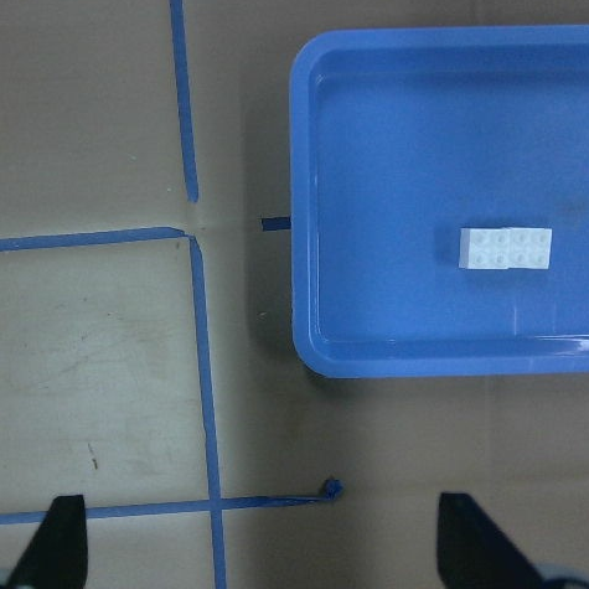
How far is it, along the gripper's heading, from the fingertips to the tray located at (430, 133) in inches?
12.8
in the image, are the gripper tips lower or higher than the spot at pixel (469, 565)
higher
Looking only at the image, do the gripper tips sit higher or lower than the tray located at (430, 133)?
lower
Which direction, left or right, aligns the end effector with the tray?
right
